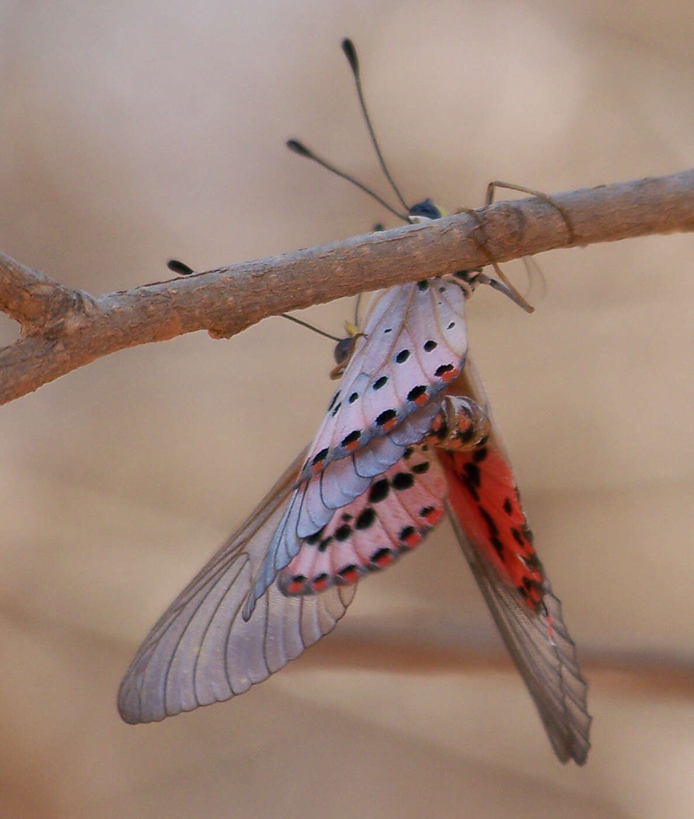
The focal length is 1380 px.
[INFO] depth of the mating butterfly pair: 8.1 centimeters.
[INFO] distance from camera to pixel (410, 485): 8.3 centimeters.
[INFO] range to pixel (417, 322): 8.3 centimeters.
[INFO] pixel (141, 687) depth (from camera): 8.3 centimeters.
